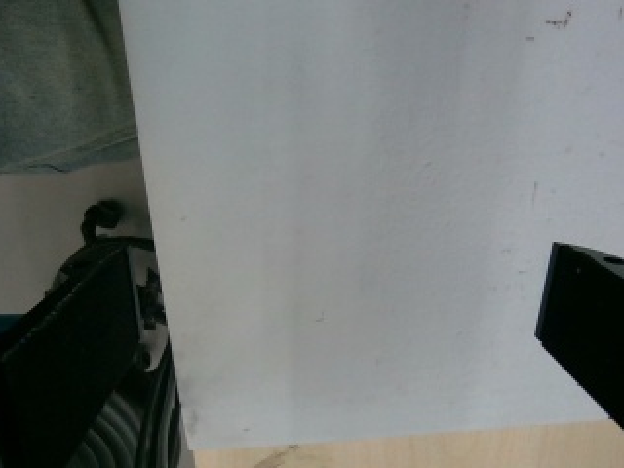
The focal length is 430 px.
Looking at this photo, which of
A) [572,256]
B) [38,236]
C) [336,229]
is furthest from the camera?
[38,236]

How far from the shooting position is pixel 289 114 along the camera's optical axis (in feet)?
0.790

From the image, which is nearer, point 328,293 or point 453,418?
point 328,293

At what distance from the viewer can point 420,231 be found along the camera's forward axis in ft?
0.876

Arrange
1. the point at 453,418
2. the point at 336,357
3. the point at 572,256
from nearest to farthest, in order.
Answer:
the point at 572,256 → the point at 336,357 → the point at 453,418

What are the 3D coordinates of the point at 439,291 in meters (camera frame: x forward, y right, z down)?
(0.280, 0.083, 0.037)

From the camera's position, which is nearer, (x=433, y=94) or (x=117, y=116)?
(x=433, y=94)

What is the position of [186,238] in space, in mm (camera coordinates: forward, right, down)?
(256, -77, 3)

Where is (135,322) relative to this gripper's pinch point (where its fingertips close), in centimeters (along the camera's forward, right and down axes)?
(-1.7, -4.4, 1.4)

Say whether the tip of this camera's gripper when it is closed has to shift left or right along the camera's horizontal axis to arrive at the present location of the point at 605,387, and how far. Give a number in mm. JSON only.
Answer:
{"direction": "right", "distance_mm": 52}

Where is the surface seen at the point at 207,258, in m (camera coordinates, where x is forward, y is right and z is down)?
(0.260, -0.065, 0.015)

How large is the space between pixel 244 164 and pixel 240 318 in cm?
9.9

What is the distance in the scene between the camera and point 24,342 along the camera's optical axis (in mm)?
60

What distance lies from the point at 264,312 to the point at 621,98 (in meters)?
0.250

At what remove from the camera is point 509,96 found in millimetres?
249

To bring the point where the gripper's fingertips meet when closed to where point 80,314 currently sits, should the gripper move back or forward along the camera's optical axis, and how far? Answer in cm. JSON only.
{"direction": "back", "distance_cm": 3.9}

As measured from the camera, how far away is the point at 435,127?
25.0 centimetres

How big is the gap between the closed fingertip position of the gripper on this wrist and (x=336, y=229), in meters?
0.150

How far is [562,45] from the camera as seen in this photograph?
0.244 metres

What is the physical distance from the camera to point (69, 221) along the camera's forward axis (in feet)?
2.880

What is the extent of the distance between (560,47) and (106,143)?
31.8 cm

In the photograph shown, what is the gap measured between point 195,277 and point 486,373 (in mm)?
211

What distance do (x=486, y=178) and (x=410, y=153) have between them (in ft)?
0.165

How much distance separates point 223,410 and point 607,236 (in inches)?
10.99

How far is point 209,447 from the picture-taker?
11.82 inches

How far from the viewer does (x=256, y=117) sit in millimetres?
240
